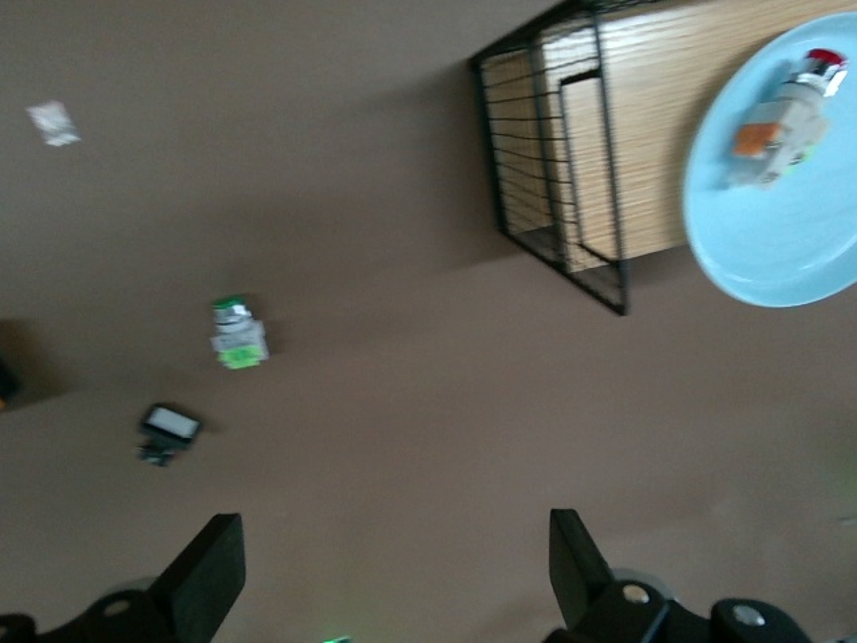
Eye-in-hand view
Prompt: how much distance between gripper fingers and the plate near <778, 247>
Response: I'd put it at 0.354 m.

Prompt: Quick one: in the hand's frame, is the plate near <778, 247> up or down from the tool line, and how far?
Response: Go 0.101 m up.

